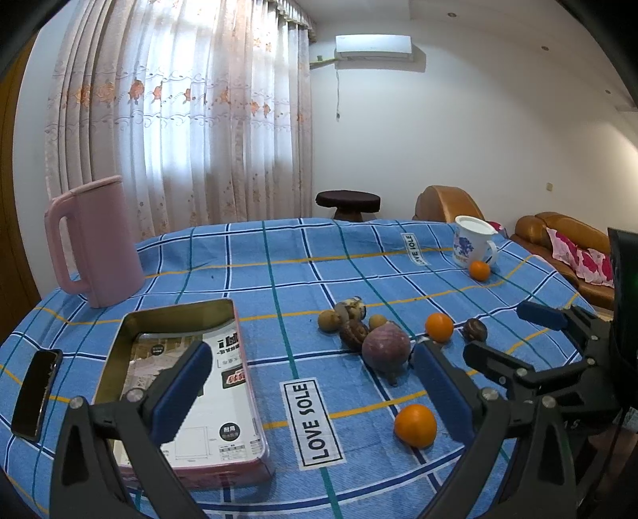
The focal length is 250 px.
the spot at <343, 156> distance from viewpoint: 95.2 inches
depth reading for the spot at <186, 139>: 40.7 inches
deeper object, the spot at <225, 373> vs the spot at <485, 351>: the spot at <225, 373>
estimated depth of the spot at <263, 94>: 58.8 inches
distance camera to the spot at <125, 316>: 9.1 inches
